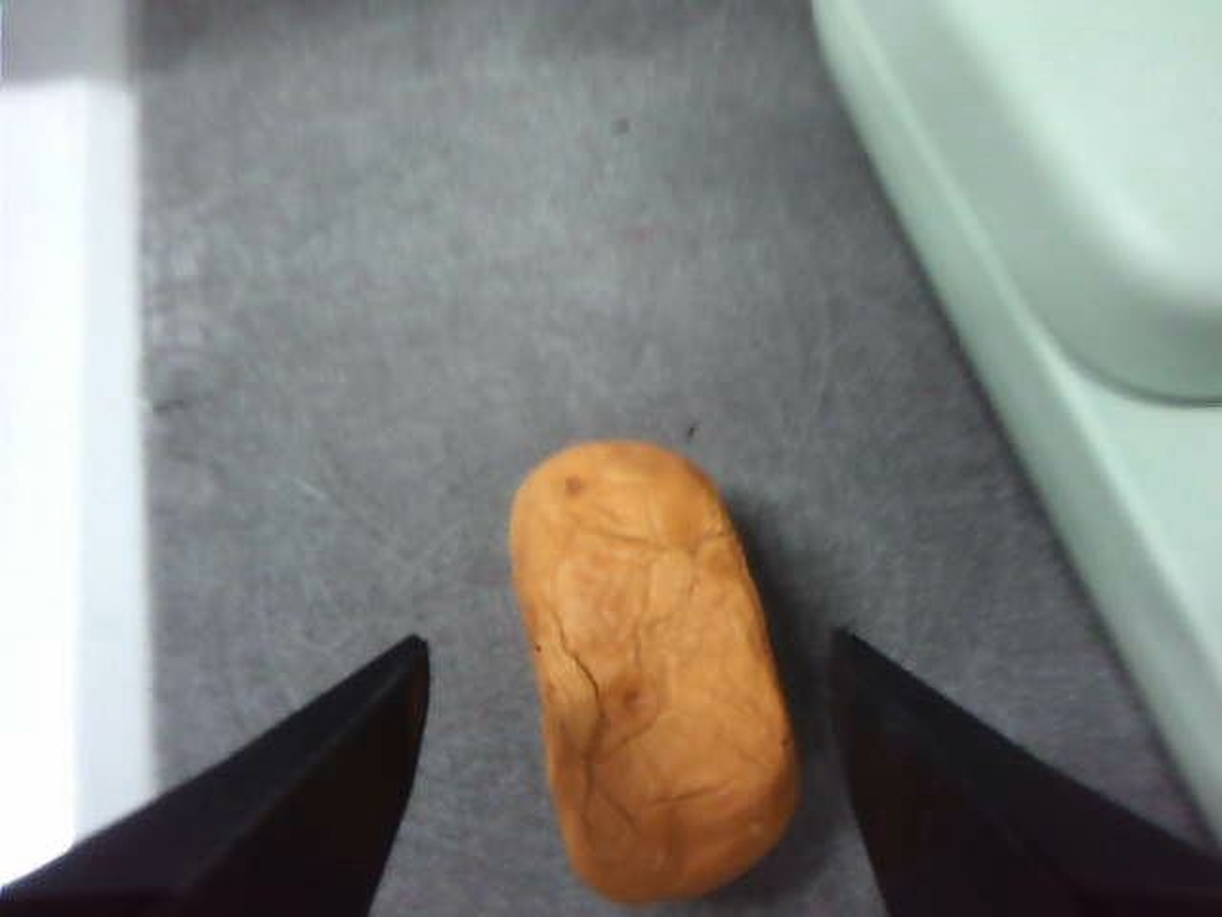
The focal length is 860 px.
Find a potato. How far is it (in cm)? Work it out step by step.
Location: (673, 765)
Edge pixels: (538, 686), (768, 646)
Apparent size = sqrt((768 - 538)^2 + (686 - 646)^2) = 233 px
True size ≈ 4.3 cm
Distance = focal length * true size / apparent size = 860 * 4.3 / 233 = 15.9 cm
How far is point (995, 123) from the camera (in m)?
0.165
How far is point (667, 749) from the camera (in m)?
0.149
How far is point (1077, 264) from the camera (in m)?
0.153
